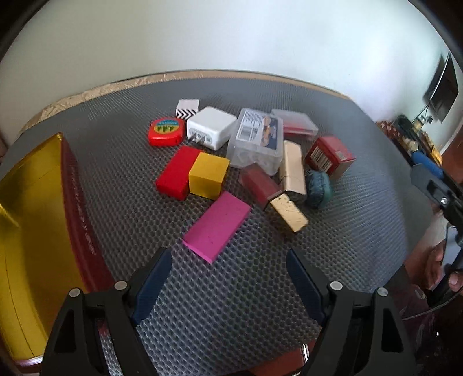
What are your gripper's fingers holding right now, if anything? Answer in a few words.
Nothing, the gripper is empty.
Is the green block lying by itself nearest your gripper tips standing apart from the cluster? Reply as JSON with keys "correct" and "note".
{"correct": false, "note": "The block lying by itself nearest the gripper tips is pink, not green."}
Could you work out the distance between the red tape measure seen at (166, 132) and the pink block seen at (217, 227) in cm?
14.0 centimeters
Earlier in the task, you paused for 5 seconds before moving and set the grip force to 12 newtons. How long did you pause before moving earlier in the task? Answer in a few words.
5 seconds
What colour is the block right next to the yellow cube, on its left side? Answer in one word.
Red
